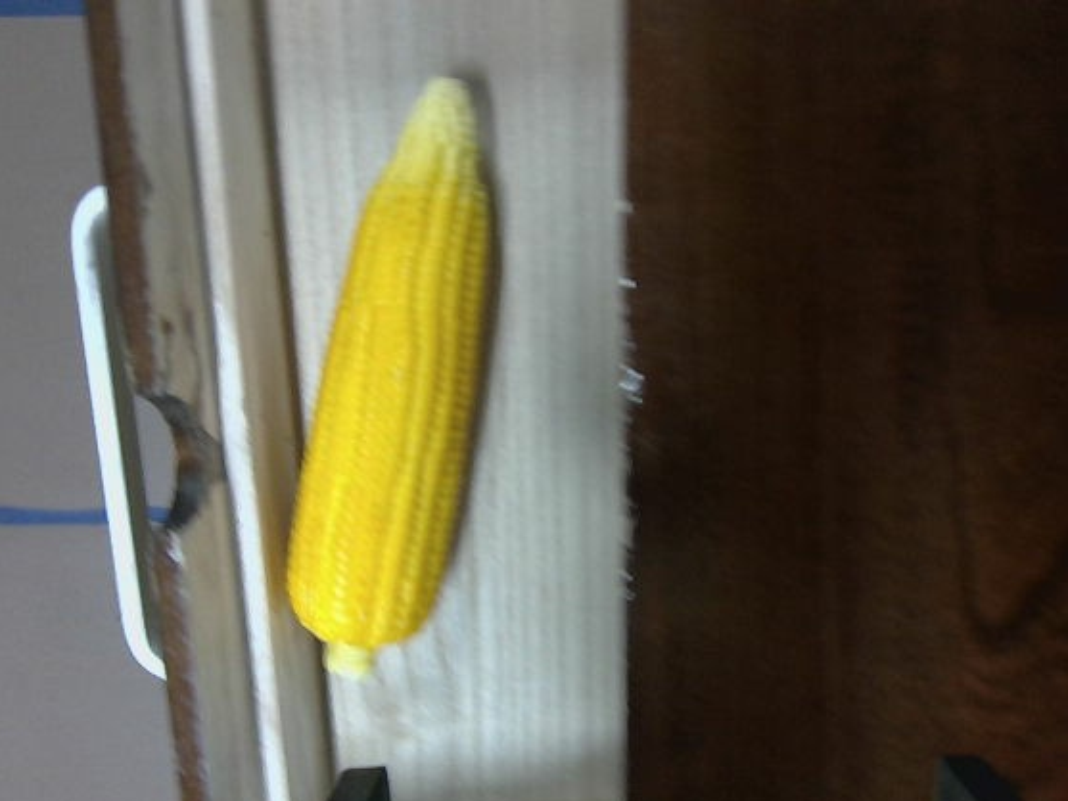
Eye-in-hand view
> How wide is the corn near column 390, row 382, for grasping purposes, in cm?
5 centimetres, roughly.
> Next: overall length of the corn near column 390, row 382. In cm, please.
Looks like 19 centimetres.
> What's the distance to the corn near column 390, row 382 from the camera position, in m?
0.26 metres, roughly.
